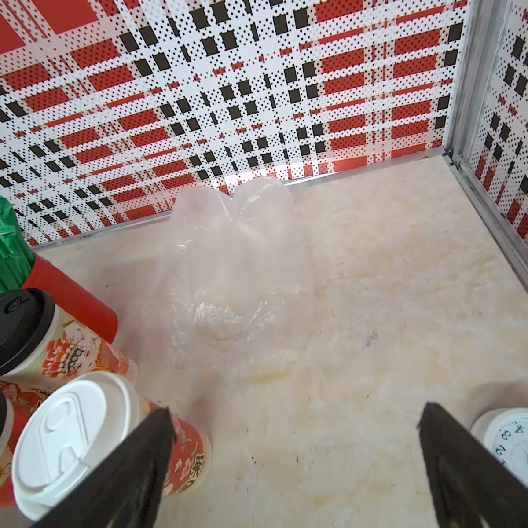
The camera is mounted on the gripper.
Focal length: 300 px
[request] Estimate how much forward motion is left before the fingertips draw even with the plastic bag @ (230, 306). In inches, please.
[reply] 12.5
[request] How far must I translate sideways so my jaws align with the red cylinder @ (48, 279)? In inches, please.
[reply] left 12.5
[request] In this picture, how far from the camera is the red cylinder? In inches, please.
[reply] 15.0
[request] Identify whether the plastic bag is left or right of the gripper in the image.
[reply] left
